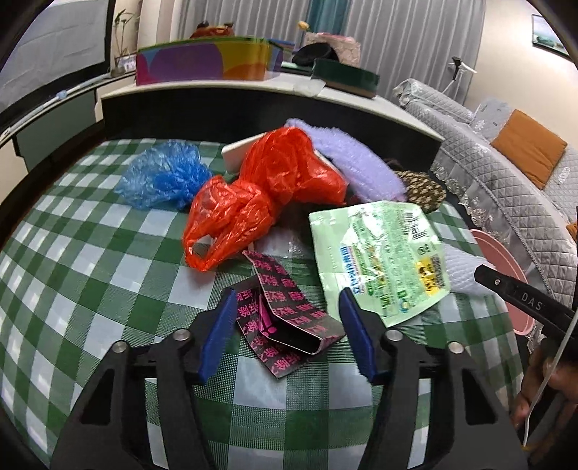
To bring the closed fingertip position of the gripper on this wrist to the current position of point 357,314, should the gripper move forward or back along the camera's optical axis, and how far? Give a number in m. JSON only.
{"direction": "back", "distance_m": 0.040}

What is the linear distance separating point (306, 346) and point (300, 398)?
1.63 inches

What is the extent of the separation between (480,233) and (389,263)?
387 mm

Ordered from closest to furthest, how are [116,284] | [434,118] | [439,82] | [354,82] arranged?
[116,284]
[354,82]
[434,118]
[439,82]

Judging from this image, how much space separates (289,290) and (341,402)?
85 millimetres

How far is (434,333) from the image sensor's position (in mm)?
148

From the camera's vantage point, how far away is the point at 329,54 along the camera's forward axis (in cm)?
49.9

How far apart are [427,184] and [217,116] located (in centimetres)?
28.5

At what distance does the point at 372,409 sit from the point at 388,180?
195 mm

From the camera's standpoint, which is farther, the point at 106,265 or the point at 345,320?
the point at 106,265

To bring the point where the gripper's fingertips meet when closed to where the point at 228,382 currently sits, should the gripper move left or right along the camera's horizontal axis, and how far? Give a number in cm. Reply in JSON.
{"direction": "left", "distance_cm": 3.6}

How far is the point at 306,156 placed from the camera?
169 millimetres

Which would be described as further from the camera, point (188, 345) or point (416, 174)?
point (416, 174)

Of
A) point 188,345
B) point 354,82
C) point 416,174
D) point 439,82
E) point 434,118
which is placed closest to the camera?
point 188,345

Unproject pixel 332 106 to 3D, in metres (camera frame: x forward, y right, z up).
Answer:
(0.254, 0.057, 0.169)

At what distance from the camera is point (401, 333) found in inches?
2.92

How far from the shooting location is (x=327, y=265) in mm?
160

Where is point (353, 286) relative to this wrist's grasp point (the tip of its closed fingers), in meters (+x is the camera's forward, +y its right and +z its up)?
(0.021, 0.046, -0.002)

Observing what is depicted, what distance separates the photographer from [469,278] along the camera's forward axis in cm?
17.1

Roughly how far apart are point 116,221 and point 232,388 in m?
0.190

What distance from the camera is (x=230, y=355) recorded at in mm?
121

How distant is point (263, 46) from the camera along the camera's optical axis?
0.239 metres

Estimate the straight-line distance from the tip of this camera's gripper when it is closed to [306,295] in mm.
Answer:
36

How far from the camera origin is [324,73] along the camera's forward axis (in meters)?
0.333

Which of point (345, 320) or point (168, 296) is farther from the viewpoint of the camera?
point (168, 296)

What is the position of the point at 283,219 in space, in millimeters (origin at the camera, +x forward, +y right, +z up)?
(211, -5, 16)

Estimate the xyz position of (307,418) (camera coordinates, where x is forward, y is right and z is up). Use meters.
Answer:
(0.099, 0.011, -0.108)
